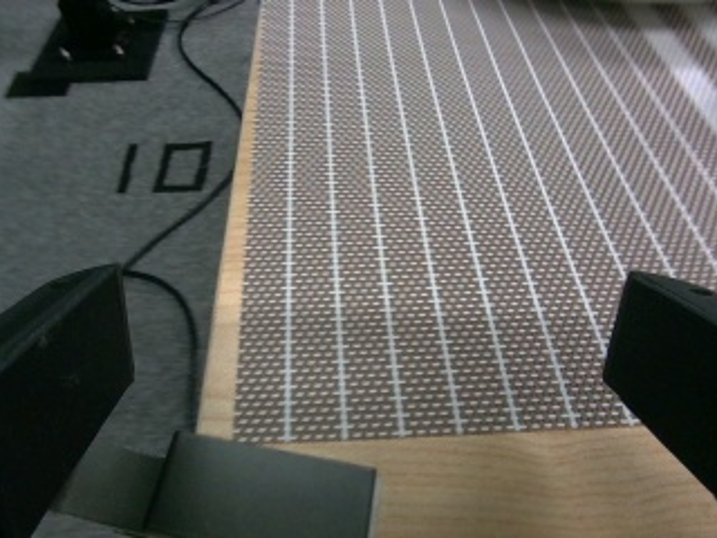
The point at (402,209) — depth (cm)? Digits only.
14.6
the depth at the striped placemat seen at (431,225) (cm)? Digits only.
14.3
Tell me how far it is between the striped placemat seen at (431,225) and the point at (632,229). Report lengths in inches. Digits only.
2.3
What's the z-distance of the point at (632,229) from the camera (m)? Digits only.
0.144
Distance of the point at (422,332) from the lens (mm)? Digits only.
123
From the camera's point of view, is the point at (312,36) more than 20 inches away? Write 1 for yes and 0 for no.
0
